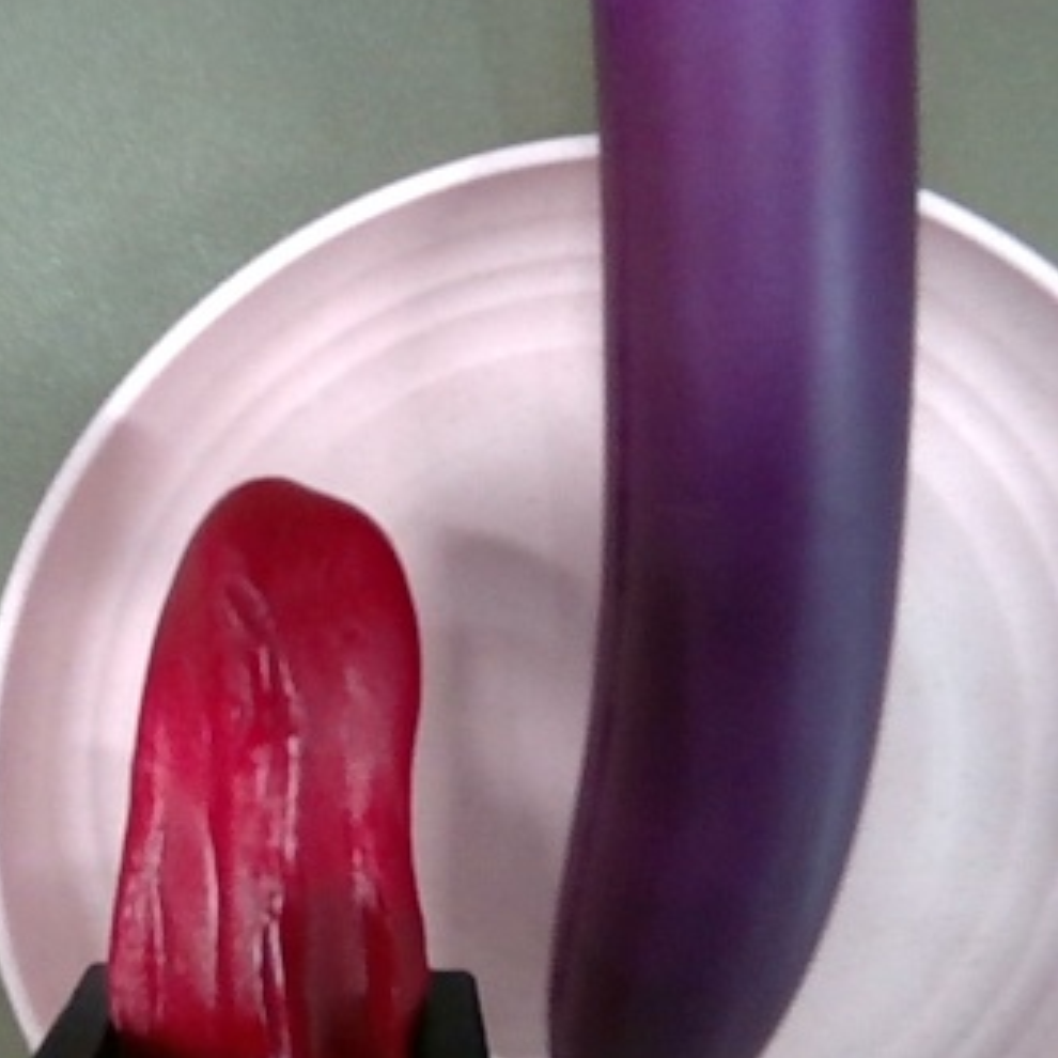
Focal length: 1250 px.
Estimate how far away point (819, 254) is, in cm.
14.0
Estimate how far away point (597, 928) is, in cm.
18.2
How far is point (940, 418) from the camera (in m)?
0.191
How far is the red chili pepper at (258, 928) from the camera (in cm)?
13.8
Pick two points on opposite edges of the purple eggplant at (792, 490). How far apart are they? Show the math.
Real size: about 3.6 cm
Opposite edges: (606, 485), (901, 494)
Size in pixels = sqrt((901 - 606)^2 + (494 - 485)^2) = 295 px
